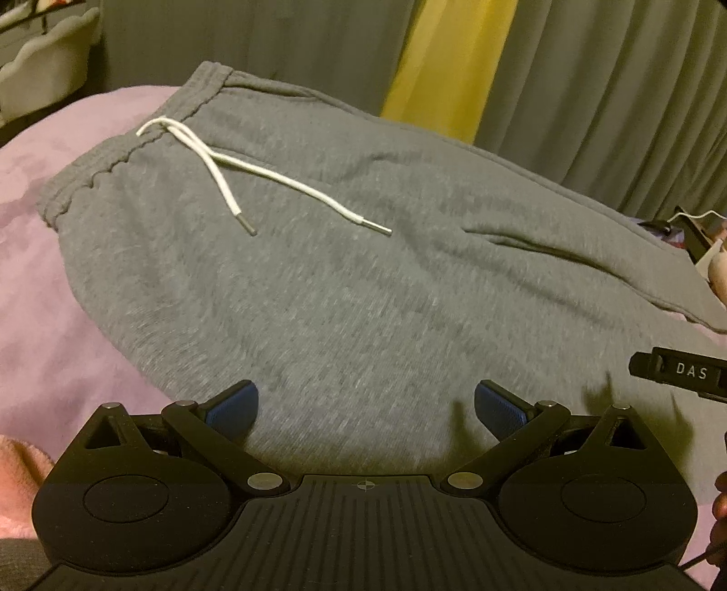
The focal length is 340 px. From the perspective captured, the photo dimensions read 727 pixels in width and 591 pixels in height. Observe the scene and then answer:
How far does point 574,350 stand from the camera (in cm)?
23.1

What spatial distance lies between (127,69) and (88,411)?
1.40 metres

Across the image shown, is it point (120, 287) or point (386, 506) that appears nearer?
point (386, 506)

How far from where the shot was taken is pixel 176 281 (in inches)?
6.76

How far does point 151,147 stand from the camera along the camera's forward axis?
0.789 feet

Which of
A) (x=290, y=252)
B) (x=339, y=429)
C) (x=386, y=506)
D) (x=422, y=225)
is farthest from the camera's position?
(x=422, y=225)

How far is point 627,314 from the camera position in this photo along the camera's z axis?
282 mm

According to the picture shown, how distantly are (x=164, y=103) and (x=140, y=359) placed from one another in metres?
0.32

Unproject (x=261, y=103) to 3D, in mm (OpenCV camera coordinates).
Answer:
(-127, -240, 345)

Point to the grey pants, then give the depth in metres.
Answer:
(345,282), 0.212 metres

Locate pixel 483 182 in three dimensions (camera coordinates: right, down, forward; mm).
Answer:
(123, -127, 330)

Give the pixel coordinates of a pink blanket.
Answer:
[41,282]

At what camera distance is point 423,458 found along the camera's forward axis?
15.4 cm

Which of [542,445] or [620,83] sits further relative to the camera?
[620,83]

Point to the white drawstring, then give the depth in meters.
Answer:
[254,171], 0.256 meters

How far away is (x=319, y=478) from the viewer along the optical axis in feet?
0.21

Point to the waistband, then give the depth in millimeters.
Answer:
[113,157], 217 millimeters

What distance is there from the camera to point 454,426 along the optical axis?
169 mm

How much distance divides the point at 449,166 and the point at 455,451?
0.29 metres

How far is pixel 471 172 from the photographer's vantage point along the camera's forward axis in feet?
1.13

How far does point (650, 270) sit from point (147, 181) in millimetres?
605
